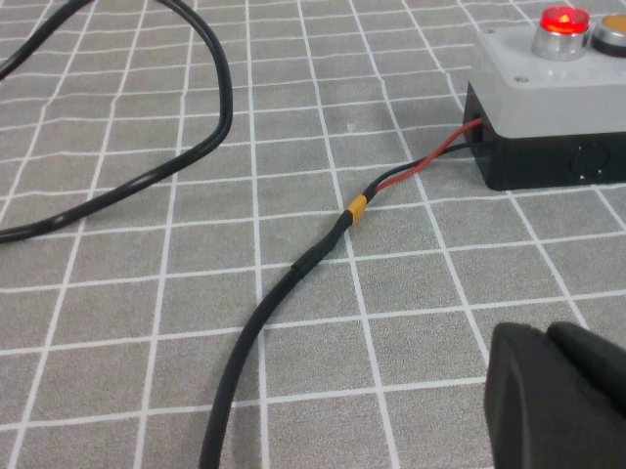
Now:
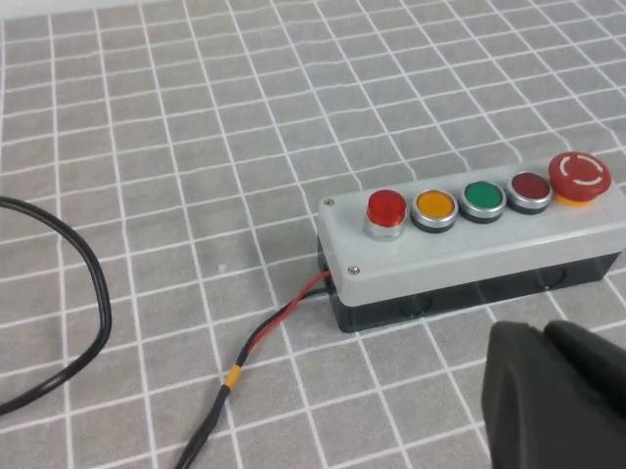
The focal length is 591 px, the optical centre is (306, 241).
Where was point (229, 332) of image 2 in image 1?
[354, 178]
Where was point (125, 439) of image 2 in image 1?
[228, 252]
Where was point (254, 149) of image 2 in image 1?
[394, 43]
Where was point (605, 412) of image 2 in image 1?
on the gripper
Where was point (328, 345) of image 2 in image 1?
[472, 198]
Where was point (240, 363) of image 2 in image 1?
[366, 196]
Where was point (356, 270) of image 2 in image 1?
[524, 79]
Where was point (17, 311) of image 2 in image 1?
[131, 143]
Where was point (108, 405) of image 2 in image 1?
[213, 223]
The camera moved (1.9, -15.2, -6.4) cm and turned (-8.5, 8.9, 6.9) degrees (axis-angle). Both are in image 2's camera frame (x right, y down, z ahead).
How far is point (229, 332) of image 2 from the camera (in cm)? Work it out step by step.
Same point in image 1: (354, 178)
Lens distortion: small
With the camera's turn undone = (354, 178) rotated by (8.5, -8.9, -6.9) degrees = (249, 87)
Parallax in y = 87 − 332 = -245 px
Pixels from centre = 87 − 241 = -154 px
Depth = (focal length × move down − pixels from centre × move ahead) ÷ parallax = (591 × (-15.2) − (-154) × (-6.4)) ÷ (-245) = (-8983.2 − 985.6) ÷ (-245) = -9968.8 ÷ (-245) = 40.7 cm
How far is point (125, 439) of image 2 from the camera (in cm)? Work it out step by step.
Same point in image 1: (228, 252)
Lens distortion: small
With the camera's turn undone = (228, 252) rotated by (8.5, -8.9, -6.9) degrees = (128, 178)
Parallax in y = 178 − 439 = -261 px
Pixels from centre = 178 − 241 = -63 px
Depth = (focal length × move down − pixels from centre × move ahead) ÷ parallax = (591 × (-15.2) − (-63) × (-6.4)) ÷ (-261) = (-8983.2 − 403.2) ÷ (-261) = -9386.4 ÷ (-261) = 36.0 cm
